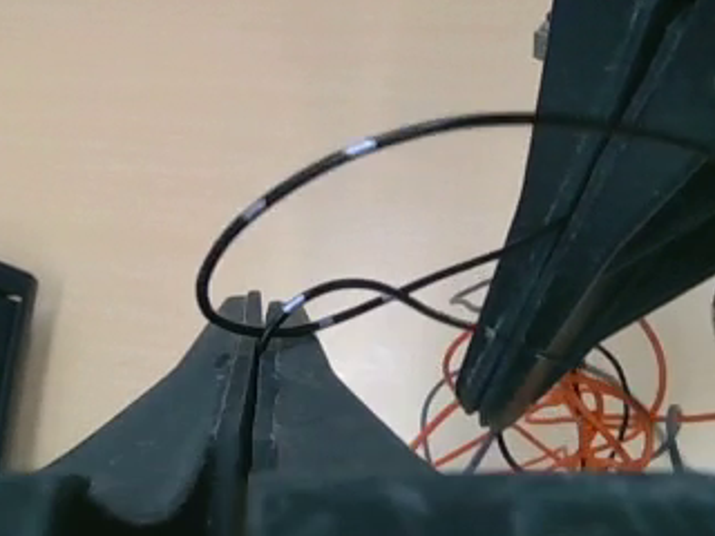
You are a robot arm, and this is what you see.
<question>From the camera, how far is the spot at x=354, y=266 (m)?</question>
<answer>0.444 metres or so.</answer>
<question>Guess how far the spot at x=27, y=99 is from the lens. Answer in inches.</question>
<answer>It's roughly 20.1 inches from the lens.</answer>
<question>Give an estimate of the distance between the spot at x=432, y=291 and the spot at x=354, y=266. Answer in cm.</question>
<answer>My estimate is 4.1 centimetres.</answer>
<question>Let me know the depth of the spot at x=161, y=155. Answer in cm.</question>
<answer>Around 48.4 centimetres.</answer>
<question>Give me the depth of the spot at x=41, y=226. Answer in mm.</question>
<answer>Around 468 millimetres.</answer>
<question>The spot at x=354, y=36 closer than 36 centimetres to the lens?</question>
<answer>No</answer>
